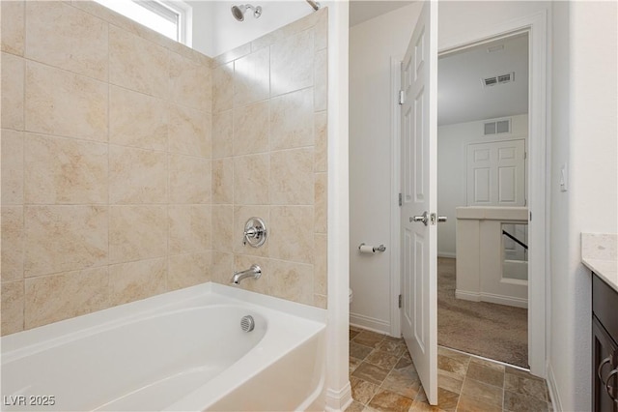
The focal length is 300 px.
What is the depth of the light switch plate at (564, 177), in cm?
130.3
